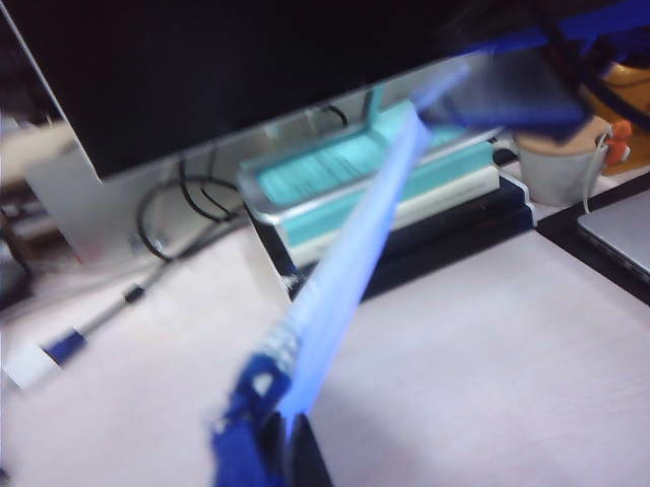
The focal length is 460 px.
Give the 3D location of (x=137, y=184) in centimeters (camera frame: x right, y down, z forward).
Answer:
(-25.9, -8.0, 61.1)

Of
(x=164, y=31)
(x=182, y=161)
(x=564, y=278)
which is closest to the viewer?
(x=164, y=31)

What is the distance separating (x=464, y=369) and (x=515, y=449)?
77mm

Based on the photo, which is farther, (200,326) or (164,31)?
(200,326)

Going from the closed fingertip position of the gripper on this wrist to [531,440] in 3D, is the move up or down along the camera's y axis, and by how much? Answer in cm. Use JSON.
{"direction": "down", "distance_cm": 10.7}

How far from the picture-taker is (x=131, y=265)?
63.4cm

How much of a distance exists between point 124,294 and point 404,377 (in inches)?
14.40

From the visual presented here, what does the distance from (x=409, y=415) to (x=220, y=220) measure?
39.3 centimetres

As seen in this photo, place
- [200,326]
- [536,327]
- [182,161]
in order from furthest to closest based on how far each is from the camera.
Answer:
[182,161] > [200,326] > [536,327]

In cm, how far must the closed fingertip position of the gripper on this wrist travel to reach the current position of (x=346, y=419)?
30.9

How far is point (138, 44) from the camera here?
0.38 metres

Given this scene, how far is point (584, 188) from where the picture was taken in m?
0.54

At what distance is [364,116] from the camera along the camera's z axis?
1.931 feet

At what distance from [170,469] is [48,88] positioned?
0.33 meters

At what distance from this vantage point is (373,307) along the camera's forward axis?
48.0 cm

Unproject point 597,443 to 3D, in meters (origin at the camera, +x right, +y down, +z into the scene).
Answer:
(0.188, 0.142, 0.330)

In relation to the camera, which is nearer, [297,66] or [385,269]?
[297,66]

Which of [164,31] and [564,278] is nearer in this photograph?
[164,31]

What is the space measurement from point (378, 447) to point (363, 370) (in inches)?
2.92

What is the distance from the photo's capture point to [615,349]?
387 mm

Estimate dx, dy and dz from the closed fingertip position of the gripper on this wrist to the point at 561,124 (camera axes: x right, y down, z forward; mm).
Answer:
(111, -92, 113)

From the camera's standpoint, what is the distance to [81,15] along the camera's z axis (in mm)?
358

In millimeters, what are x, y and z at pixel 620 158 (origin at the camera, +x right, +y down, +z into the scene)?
(315, -95, 509)

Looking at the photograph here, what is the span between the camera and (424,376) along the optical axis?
1.318ft

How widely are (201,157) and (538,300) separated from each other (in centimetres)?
42.5

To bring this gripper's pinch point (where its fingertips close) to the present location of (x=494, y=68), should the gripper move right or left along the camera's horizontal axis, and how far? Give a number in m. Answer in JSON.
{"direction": "right", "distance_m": 0.083}

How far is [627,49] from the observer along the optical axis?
0.630 ft
